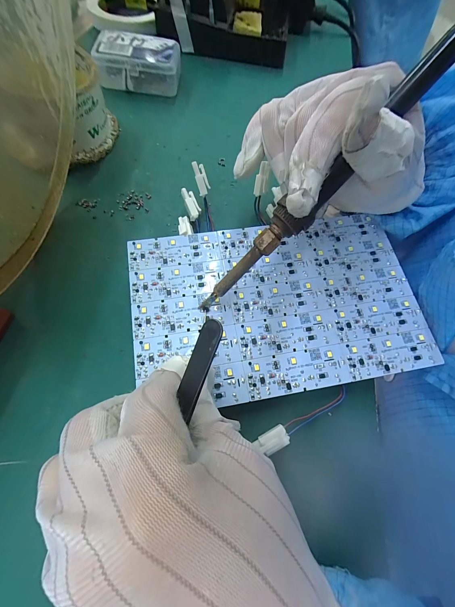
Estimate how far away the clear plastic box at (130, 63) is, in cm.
28.7
